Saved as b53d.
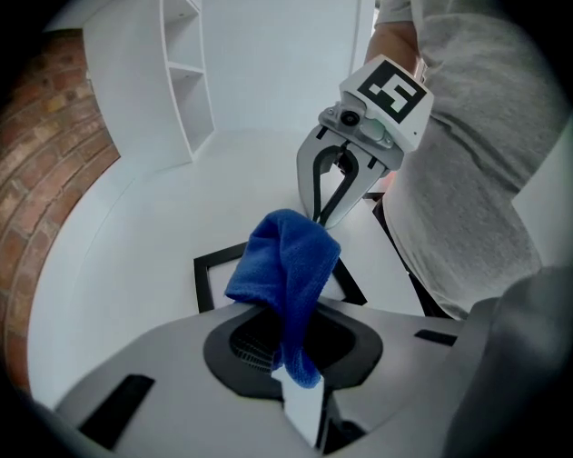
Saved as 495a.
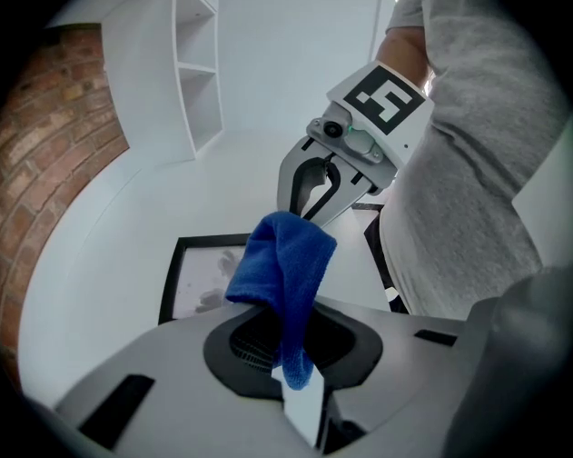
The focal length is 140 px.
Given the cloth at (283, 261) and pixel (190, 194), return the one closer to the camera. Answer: The cloth at (283, 261) is closest.
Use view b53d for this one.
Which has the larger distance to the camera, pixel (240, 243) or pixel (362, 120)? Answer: The farther one is pixel (240, 243).
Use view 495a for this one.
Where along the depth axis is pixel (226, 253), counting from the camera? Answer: I'd estimate 0.15 m.
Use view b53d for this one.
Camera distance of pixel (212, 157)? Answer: That's 0.31 m.
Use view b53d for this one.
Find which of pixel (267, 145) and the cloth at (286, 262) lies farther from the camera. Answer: pixel (267, 145)
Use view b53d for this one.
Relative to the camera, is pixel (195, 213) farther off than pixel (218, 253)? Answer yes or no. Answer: yes
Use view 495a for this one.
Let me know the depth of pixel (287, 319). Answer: 0.08 m, roughly.
